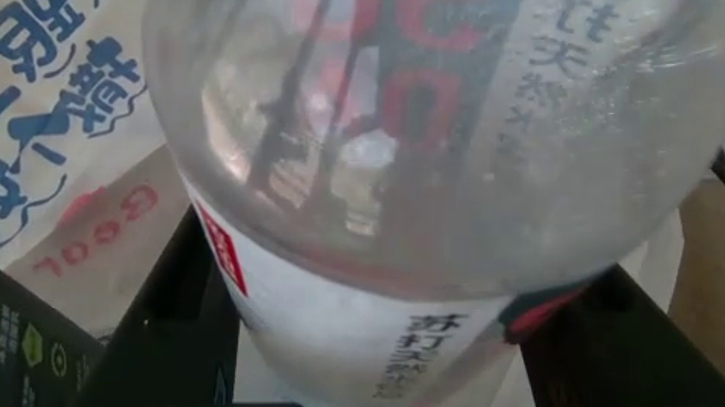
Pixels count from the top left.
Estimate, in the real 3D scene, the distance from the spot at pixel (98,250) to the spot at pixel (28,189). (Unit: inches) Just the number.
1.5
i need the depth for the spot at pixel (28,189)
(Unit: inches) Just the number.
6.5
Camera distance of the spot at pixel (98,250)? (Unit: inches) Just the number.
7.6
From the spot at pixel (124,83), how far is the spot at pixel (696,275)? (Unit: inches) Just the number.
9.5
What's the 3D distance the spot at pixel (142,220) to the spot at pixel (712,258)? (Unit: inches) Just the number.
9.3
